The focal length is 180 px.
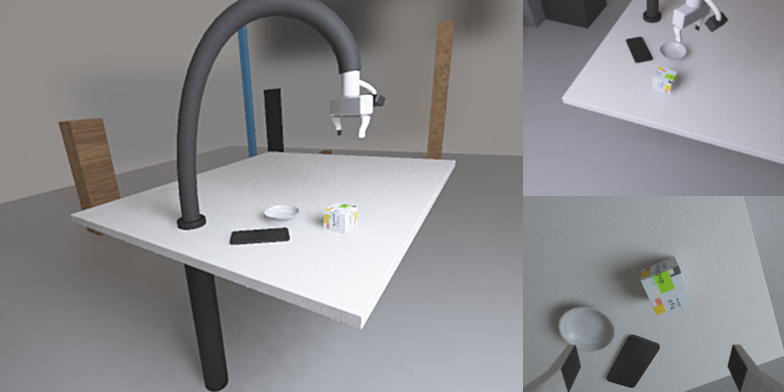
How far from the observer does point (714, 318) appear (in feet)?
1.258

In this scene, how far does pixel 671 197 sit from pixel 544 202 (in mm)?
199

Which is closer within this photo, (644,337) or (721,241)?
(721,241)

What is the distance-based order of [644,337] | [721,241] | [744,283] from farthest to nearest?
[644,337] → [744,283] → [721,241]

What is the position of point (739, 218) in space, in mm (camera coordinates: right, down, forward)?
(143, -126, 294)

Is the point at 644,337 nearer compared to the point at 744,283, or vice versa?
the point at 744,283

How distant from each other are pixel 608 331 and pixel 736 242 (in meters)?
0.303

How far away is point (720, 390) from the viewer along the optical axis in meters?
1.484

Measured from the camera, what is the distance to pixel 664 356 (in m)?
0.430

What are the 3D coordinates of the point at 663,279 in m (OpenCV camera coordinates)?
(0.016, -0.023, 0.279)

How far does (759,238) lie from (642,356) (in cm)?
89.5

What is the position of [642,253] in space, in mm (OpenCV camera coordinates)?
(-21, -72, 317)

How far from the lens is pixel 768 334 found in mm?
407

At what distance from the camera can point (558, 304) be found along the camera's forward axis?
1.178 ft

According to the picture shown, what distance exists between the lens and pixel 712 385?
57.35 inches

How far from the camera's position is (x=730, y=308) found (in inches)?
14.69

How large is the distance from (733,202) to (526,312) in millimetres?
435

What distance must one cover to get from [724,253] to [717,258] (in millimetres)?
15

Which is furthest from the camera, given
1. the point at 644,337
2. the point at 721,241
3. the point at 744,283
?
the point at 644,337

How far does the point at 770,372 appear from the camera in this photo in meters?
1.401

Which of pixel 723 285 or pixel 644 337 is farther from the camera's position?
pixel 644 337

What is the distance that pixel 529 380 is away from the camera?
1.492 feet

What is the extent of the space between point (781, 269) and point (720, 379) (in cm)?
94.2
